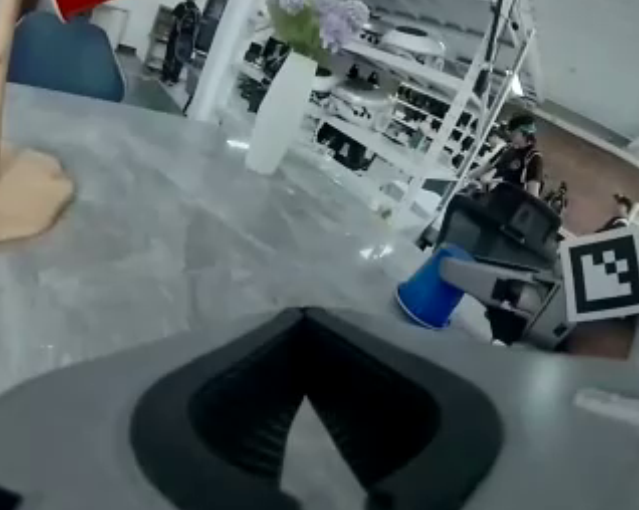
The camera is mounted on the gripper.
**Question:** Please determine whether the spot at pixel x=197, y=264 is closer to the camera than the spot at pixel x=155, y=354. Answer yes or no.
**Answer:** no

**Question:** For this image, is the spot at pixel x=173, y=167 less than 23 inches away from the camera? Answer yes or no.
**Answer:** yes

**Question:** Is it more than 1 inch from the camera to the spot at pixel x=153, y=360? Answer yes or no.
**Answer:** yes

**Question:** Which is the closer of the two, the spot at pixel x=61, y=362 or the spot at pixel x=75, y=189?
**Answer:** the spot at pixel x=61, y=362

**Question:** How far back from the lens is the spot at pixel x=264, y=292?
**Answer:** 11.3 inches

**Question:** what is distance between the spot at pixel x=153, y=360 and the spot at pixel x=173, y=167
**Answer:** 14.5 inches

